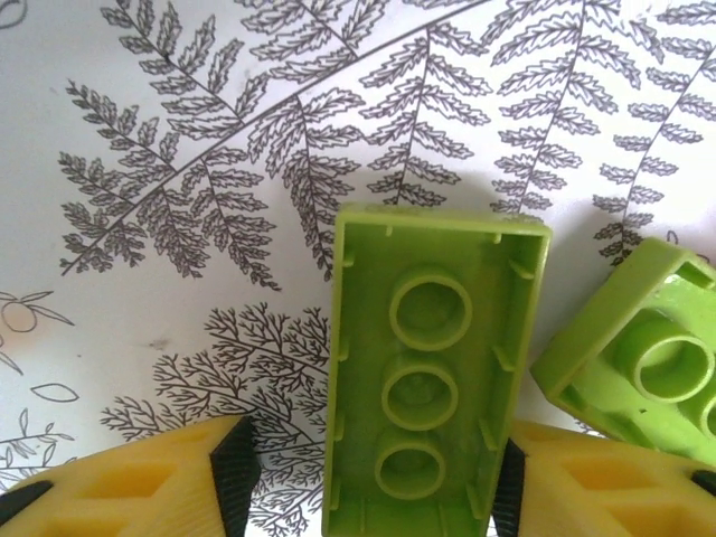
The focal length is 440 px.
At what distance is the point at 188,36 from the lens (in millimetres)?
69

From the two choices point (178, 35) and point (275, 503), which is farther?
point (275, 503)

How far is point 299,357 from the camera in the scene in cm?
8.7

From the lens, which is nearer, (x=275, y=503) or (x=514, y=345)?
(x=514, y=345)

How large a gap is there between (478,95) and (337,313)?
0.042m

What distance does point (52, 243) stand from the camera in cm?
8.0

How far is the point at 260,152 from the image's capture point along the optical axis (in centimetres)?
7.4

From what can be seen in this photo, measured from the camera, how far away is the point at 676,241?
0.256ft

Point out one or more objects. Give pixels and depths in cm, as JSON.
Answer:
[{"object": "lime brick", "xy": [431, 370], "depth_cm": 7.3}, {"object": "counter", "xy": [169, 91], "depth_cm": 7.1}]

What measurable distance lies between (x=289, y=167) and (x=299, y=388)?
4.4 cm

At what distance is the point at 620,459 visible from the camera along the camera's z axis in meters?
0.068

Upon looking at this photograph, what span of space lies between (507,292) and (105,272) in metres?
0.073

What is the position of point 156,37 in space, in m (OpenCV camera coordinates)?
(-0.033, -0.037, 0.069)

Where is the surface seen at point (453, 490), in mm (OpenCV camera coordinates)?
(18, 44, 86)

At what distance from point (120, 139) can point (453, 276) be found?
0.061m

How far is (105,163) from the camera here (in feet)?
0.247

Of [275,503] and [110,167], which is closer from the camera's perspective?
[110,167]

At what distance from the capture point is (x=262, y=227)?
0.078 m
